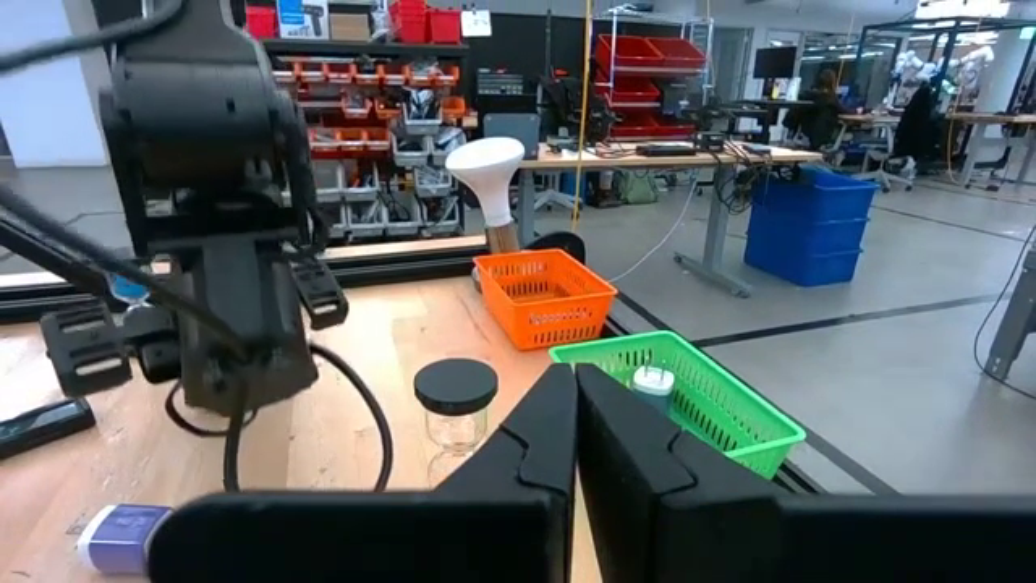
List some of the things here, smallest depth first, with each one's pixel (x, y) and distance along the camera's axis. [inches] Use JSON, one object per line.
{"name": "green plastic basket", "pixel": [708, 402], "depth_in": 15.8}
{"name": "wooden desk", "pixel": [324, 436], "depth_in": 16.2}
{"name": "white funnel", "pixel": [486, 165], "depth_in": 24.3}
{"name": "orange plastic basket", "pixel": [541, 298], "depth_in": 26.6}
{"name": "red storage bin", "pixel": [444, 26], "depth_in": 91.3}
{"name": "blue plastic bin", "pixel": [819, 195], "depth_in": 119.8}
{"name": "blue plastic bin", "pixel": [797, 237], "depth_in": 126.7}
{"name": "blue plastic bin", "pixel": [836, 268], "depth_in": 129.0}
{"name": "wooden desk", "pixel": [708, 266], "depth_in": 130.9}
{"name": "red storage bin", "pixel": [633, 125], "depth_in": 143.2}
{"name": "red storage bin", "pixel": [628, 93], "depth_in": 149.8}
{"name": "red storage bin", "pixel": [632, 52], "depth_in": 158.6}
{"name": "red storage bin", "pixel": [677, 52], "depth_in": 163.4}
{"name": "black computer monitor", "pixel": [771, 62], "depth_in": 166.4}

